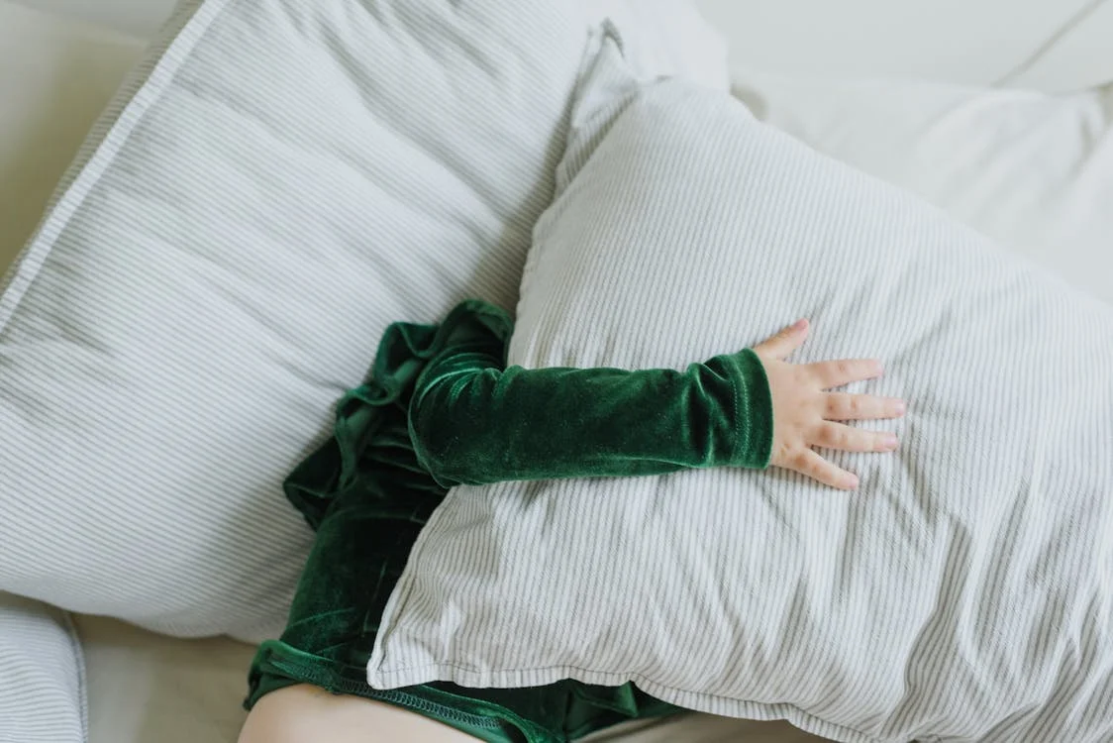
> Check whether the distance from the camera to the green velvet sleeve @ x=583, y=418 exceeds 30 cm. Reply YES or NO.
YES
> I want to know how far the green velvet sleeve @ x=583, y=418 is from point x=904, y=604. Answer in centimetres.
22.0 cm
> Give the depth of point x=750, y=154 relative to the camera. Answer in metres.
0.797 m
